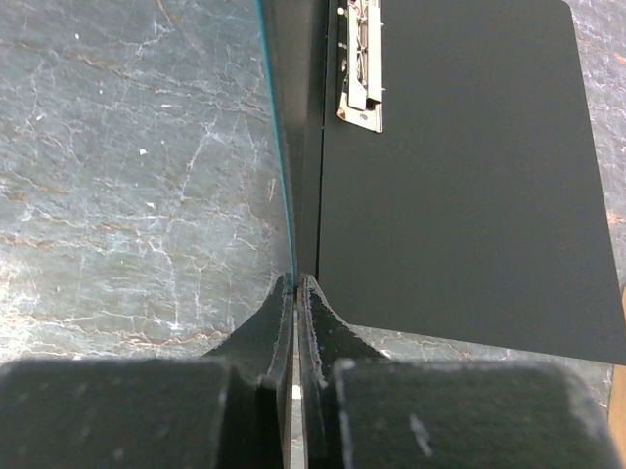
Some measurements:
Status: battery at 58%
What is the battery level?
58%
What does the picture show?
A gripper's dark fingers are at the edge of an open file folder with a metal clip, lying on a grey marbled surface.
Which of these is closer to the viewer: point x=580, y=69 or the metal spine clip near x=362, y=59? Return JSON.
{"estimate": "metal spine clip near x=362, y=59"}
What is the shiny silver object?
It is a metal clip for holding papers.
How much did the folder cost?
Can't tell from the photo.
